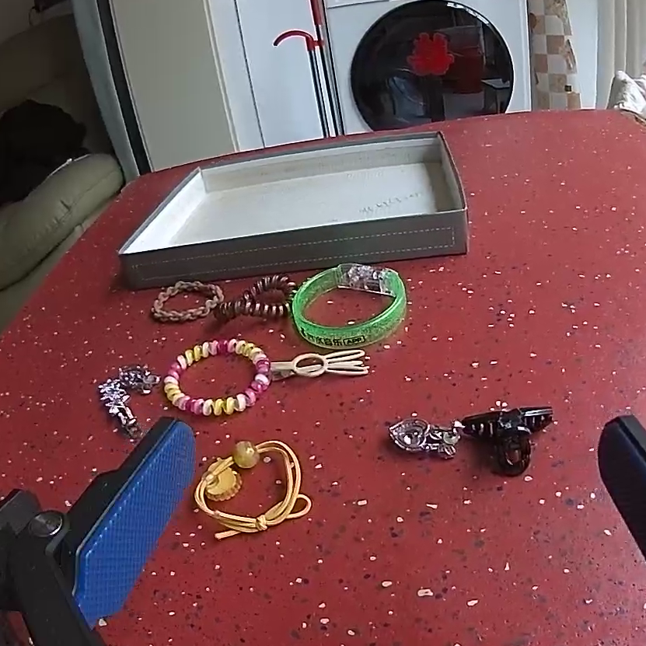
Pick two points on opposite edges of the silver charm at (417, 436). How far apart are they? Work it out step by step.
Actual size ≈ 3.4 cm
Opposite edges: (388, 428), (456, 447)
Size in pixels = √((456 − 388)² + (447 − 428)²) = 71 px
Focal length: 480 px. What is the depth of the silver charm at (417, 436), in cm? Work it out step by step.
Depth = focal length × actual size / size in pixels = 480 × 3.4 / 71 = 23.0 cm
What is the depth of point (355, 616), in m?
0.152
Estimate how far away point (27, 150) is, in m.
1.055
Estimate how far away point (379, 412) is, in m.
0.242
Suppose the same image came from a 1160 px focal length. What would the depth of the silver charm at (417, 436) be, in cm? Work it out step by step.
Depth = focal length × actual size / size in pixels = 1160 × 3.4 / 71 = 55.5 cm
